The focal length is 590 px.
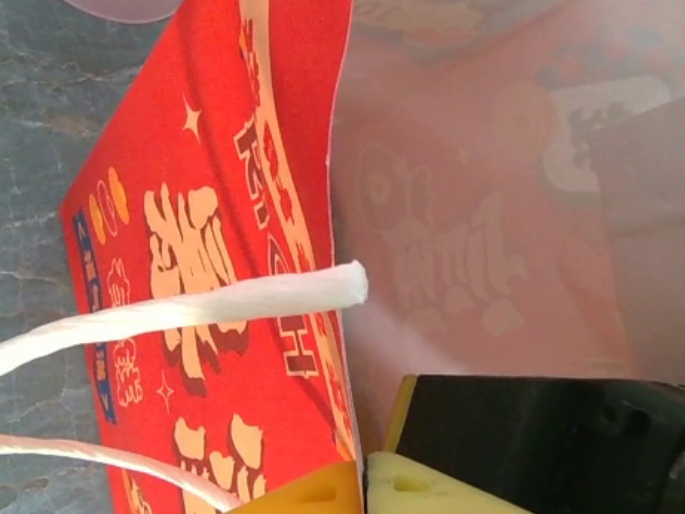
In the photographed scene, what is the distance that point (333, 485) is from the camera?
0.079 m

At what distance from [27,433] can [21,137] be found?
0.147 meters

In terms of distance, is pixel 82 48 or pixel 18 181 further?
pixel 82 48

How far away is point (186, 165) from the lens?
0.525 feet

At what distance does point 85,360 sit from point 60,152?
109 millimetres

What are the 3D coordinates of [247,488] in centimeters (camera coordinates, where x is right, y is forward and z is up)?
(-2.5, 15.3, -6.1)

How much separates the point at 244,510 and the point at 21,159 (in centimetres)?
28.5

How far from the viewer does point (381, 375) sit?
0.286 meters

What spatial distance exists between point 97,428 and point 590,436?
10.33 inches

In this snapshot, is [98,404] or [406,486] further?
[98,404]

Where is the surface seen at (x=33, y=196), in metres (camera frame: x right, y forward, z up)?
(-0.156, 0.301, 0.030)

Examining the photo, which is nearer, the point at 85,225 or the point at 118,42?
the point at 85,225

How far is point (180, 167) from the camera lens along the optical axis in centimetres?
16.5

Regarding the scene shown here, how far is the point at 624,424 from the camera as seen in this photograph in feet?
0.297

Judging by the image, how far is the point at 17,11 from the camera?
12.42 inches

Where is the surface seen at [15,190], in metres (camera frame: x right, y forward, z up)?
(-0.163, 0.297, 0.033)

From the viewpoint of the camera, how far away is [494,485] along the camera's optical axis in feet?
0.328

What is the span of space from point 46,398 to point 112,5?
0.702 ft

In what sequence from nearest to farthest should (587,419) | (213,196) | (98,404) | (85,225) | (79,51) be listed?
(587,419) → (213,196) → (85,225) → (98,404) → (79,51)

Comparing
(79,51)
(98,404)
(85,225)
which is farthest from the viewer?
(79,51)

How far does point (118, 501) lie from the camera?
27.9cm

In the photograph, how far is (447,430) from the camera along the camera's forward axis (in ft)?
0.375
